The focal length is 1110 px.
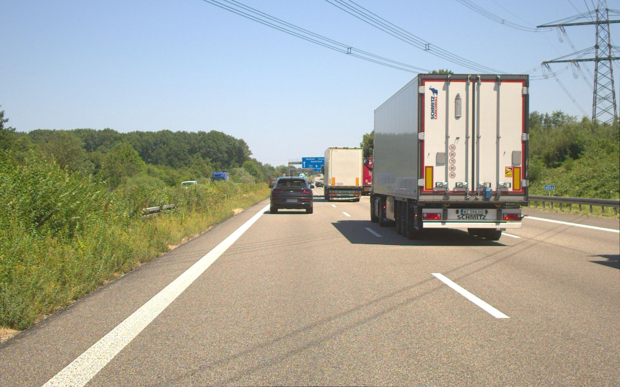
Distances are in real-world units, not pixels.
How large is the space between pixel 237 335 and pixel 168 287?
15.8ft

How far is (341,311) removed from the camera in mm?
12827

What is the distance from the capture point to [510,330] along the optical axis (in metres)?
11.3

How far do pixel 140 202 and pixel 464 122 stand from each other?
789 centimetres

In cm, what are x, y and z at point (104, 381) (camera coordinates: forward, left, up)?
(835, 154, -144)

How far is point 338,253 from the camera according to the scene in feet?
73.9

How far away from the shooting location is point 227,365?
9.02m

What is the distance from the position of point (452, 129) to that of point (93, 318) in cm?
1411

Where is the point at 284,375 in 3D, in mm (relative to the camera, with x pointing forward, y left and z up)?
(8690, 181, -1450)

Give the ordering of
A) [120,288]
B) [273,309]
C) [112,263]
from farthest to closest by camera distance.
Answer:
1. [112,263]
2. [120,288]
3. [273,309]

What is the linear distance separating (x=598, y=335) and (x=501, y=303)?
2.88 meters

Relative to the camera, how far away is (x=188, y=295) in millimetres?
14504

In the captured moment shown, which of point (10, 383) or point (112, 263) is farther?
point (112, 263)

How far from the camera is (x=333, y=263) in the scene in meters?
20.1

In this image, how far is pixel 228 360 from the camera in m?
9.33

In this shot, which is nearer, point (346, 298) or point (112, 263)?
point (346, 298)

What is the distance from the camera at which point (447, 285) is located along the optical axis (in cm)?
1609

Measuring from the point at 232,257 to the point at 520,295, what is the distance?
7.72 m

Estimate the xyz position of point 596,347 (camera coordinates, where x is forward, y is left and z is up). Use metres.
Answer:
(10.20, -2.66, -1.45)

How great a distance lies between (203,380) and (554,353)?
10.9 feet

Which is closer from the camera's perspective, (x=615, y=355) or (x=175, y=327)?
(x=615, y=355)

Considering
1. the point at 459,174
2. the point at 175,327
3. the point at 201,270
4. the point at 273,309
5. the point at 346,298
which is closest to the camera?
the point at 175,327

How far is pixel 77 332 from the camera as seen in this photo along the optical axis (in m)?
11.1
